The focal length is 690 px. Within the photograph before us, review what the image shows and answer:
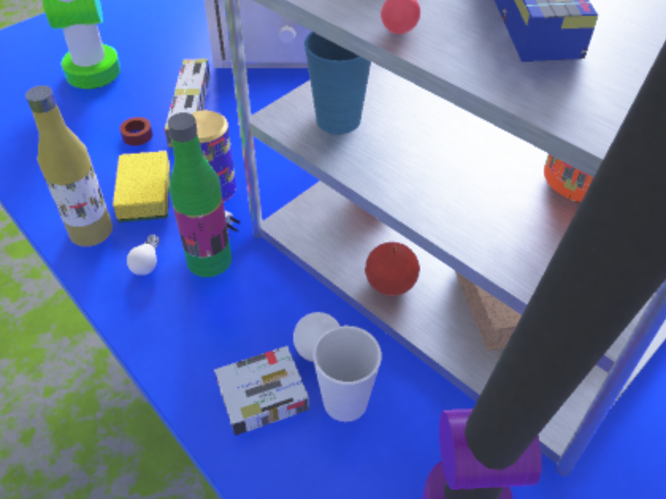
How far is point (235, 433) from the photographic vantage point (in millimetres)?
736

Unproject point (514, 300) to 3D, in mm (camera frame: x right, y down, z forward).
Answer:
(161, 45, 624)

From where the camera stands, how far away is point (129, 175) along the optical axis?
0.961m

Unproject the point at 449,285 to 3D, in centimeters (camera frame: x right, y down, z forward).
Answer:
(14.3, 4.5, 85.4)

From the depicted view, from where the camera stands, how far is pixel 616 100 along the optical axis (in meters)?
0.515

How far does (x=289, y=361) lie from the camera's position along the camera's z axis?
0.768m

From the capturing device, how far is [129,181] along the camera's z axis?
3.124 feet

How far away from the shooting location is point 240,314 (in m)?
0.846

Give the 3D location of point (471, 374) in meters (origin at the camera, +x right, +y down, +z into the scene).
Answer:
(0.153, 0.138, 0.773)

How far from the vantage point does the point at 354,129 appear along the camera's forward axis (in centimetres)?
77.0

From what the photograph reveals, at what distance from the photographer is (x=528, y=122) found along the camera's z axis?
1.638ft

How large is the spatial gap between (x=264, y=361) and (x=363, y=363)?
0.371 feet

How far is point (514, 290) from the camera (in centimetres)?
62.5
